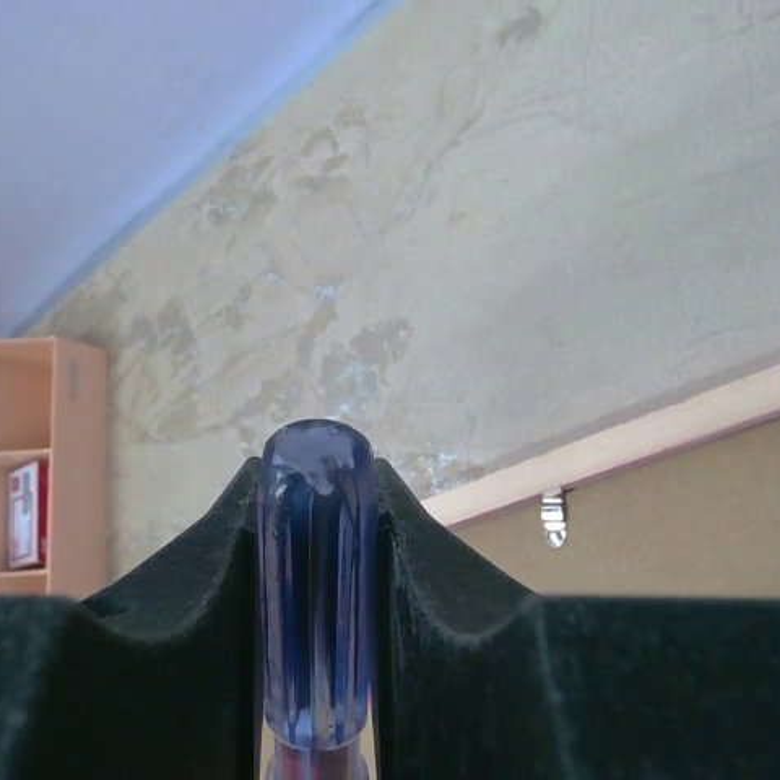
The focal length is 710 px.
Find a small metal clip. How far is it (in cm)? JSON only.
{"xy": [554, 502], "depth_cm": 26.9}
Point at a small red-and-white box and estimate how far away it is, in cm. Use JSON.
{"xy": [28, 478], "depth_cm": 48.6}
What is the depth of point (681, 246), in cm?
26.6
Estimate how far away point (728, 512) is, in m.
0.233
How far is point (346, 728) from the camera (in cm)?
12.0
